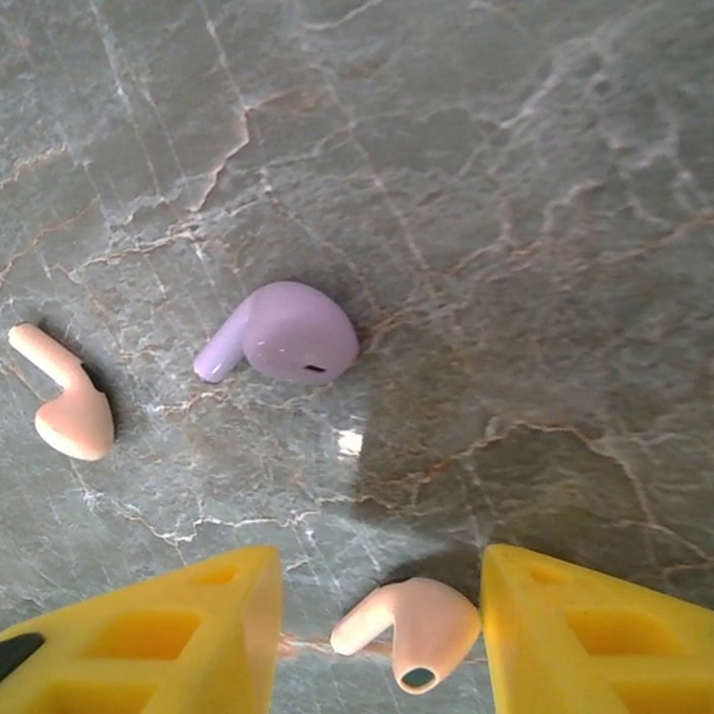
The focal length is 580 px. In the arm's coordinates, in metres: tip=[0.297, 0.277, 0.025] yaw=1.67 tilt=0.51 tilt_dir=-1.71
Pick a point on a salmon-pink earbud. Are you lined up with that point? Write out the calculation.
Salmon-pink earbud: at (411, 632)
Going straight down, the gripper lands at: (401, 546)
Offset right in the image ≈ 0.006 m
Offset up in the image ≈ -0.008 m
Image right, in the arm's axes = (cos(yaw), sin(yaw)) = (cos(1.67), sin(1.67)) = (-0.099, 0.995)
Image up, in the arm's axes = (-sin(yaw), cos(yaw)) = (-0.995, -0.099)
Move = offset right × image right + offset up × image up = 0.006 × (-0.099, 0.995) + (-0.008) × (-0.995, -0.099) = (0.007, 0.007) m
Goal = tip + move = (0.297, 0.277) + (0.007, 0.007) = (0.304, 0.284) m
Length of the move = √(0.007² + 0.007²) = 0.010 m
Lined up (within 0.02 m)? 0.010 < 0.02, so yes
